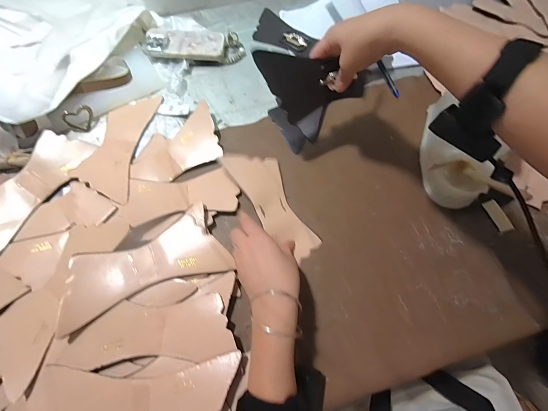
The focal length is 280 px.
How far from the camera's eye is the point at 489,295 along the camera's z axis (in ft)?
1.33

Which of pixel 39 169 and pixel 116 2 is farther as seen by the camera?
pixel 116 2

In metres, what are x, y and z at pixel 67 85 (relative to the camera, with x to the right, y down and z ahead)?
(-0.364, -0.212, 0.504)

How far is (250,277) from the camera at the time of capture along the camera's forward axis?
0.34 metres

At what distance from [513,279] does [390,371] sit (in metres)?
0.23

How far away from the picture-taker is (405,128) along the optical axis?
0.53m

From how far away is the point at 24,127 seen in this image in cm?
45.6

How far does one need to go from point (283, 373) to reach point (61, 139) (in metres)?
0.50

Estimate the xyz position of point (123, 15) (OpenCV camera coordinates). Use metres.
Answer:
(-0.286, -0.361, 0.540)

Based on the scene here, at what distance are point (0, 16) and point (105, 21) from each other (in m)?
0.19

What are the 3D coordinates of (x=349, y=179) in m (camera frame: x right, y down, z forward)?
(0.127, -0.043, 0.480)

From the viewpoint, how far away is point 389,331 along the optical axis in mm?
389

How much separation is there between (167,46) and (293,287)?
528 mm

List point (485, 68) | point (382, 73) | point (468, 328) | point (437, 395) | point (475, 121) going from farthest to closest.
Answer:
point (382, 73) → point (437, 395) → point (468, 328) → point (475, 121) → point (485, 68)

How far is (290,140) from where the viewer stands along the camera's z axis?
512mm

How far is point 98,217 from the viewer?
432 mm

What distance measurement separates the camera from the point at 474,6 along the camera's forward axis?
641mm

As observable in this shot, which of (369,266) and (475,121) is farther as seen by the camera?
(369,266)

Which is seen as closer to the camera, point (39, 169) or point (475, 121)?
point (475, 121)

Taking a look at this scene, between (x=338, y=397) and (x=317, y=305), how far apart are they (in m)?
0.11

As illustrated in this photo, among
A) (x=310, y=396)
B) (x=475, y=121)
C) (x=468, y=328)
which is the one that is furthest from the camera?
(x=468, y=328)

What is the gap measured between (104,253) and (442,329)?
474mm

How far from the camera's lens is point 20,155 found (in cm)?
46.9
